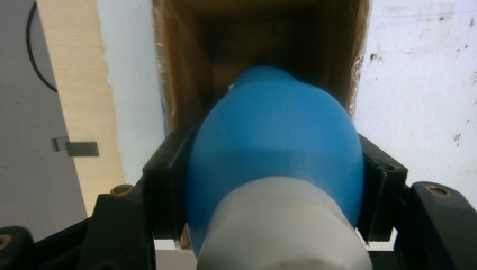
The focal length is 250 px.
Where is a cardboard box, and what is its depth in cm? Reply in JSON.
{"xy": [223, 36], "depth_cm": 26.9}
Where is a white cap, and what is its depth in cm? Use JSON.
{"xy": [280, 227], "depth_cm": 4.9}
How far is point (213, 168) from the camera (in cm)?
7.4
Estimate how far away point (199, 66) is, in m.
0.203
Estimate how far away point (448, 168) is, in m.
0.300
